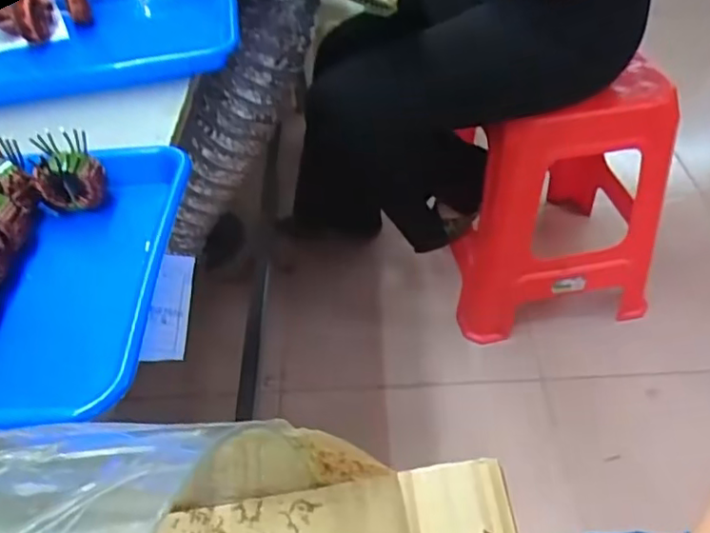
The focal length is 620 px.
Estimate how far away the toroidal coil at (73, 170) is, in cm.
48.5
